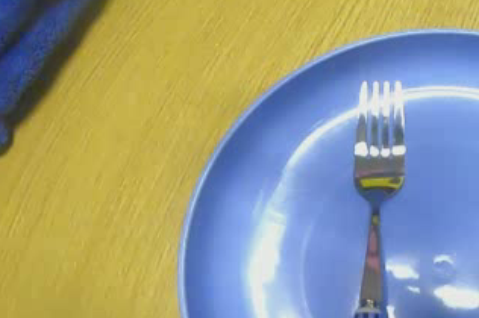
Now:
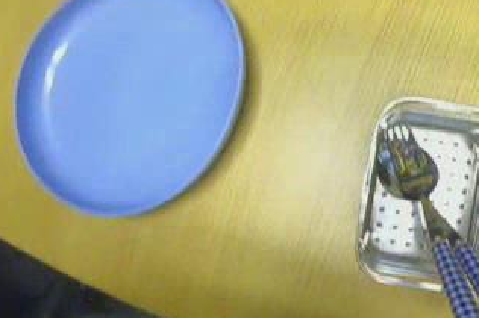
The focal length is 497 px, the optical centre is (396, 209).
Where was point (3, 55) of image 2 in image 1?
[118, 154]
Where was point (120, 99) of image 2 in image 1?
[431, 276]
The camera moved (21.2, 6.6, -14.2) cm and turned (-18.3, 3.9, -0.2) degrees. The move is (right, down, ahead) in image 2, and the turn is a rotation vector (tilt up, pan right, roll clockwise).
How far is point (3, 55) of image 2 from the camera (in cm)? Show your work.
Same point in image 1: (118, 154)
Lens distortion: too large to triangulate
Depth by eye: about 33.3 cm
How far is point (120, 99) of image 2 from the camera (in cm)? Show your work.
Same point in image 1: (431, 276)
Lens distortion: too large to triangulate
Depth by eye: about 33.2 cm
